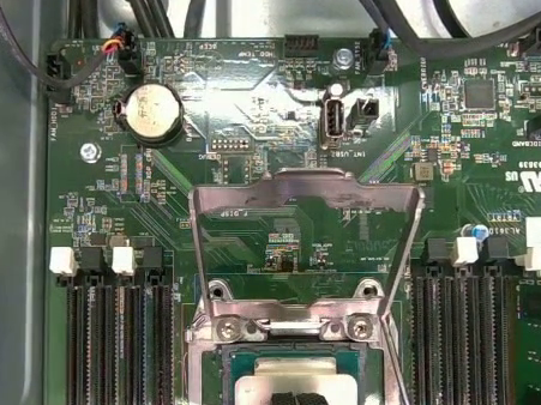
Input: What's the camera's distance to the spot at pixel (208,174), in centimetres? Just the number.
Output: 17.7
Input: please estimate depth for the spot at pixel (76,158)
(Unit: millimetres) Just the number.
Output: 176
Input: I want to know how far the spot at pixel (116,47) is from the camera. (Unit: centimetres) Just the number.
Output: 16.3
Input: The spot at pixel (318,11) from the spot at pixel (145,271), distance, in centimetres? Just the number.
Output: 12.6
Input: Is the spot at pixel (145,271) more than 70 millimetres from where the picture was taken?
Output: Yes
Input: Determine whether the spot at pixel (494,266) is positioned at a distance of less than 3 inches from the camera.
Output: No
